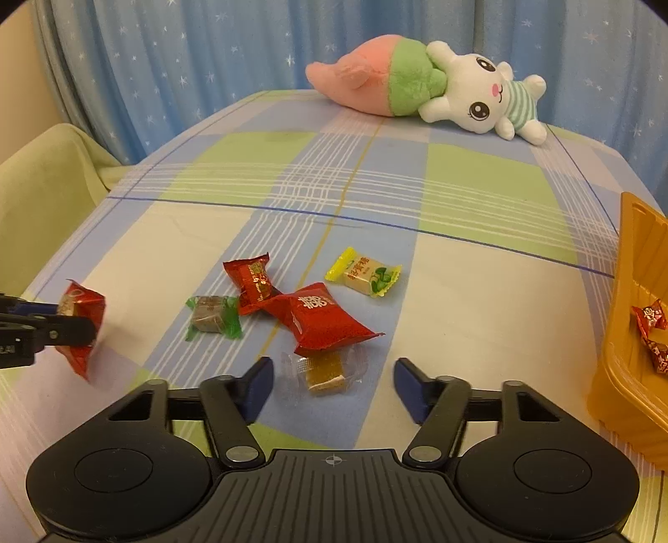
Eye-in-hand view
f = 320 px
Okay, and how long is the yellow candy at pixel (363, 278)? Roughly is fine.
4 centimetres

For this image, determine the depth of the green-wrapped candy at pixel (213, 320). Roughly is fine.
19 centimetres

Check whether the yellow candy at pixel (363, 278) measures more than 1.3 centimetres from side to side. Reply YES or NO.
YES

Can you tell me whether the large red snack pack or the smaller red candy at pixel (251, 282) is closer to the camera?
The large red snack pack

what depth is the yellow candy at pixel (363, 278) at
Roughly is fine.
20 centimetres

